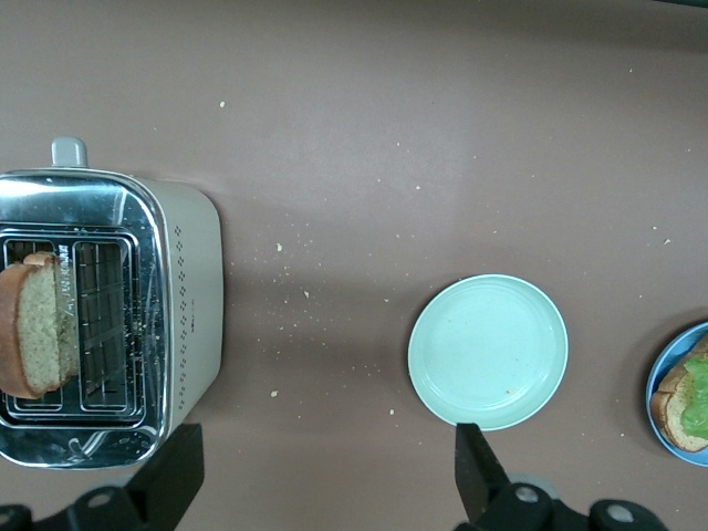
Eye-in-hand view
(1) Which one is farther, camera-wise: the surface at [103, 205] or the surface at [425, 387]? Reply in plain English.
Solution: The surface at [425, 387] is farther.
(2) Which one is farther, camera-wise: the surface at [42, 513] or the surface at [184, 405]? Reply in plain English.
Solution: The surface at [42, 513] is farther.
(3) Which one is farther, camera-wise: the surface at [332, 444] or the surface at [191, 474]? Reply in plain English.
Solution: The surface at [332, 444] is farther.
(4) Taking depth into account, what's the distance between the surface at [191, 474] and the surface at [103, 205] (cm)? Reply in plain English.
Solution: About 25.8 cm.
